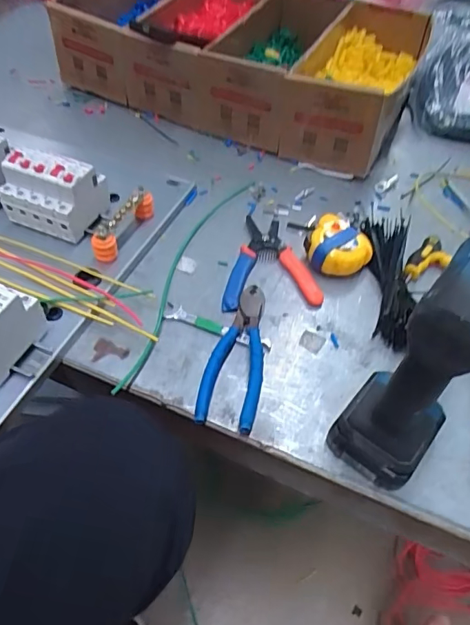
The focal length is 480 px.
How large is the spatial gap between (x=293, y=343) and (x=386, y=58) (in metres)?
0.631

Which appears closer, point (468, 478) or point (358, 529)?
point (468, 478)

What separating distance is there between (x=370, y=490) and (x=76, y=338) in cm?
31.1

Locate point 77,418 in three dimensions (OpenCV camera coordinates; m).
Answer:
(-0.120, 0.081, 0.360)

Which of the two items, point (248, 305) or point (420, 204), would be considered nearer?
point (248, 305)

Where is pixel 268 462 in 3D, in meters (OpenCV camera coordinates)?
(0.030, 0.137, 0.427)

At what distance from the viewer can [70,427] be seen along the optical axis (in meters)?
0.360

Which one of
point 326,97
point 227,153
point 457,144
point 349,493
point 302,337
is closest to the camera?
point 349,493

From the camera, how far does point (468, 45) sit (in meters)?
0.857

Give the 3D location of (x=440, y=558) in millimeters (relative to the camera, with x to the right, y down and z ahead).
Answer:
(324, 390, 736)

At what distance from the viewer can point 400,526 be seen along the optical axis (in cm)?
40.9

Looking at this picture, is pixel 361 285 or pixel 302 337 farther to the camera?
pixel 361 285

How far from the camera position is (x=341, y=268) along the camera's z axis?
54.1 cm

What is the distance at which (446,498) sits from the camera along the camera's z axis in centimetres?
39.7

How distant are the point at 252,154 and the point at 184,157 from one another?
10.5cm

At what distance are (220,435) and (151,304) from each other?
161 mm

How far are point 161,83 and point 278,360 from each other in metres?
0.469

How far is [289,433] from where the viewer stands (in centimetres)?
42.8

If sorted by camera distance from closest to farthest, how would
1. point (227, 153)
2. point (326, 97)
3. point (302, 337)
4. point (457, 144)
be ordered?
1. point (302, 337)
2. point (326, 97)
3. point (227, 153)
4. point (457, 144)

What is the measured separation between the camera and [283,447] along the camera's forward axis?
0.417m

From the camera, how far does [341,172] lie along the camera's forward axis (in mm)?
698

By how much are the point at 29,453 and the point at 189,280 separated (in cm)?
25.4

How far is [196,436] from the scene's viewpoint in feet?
1.430
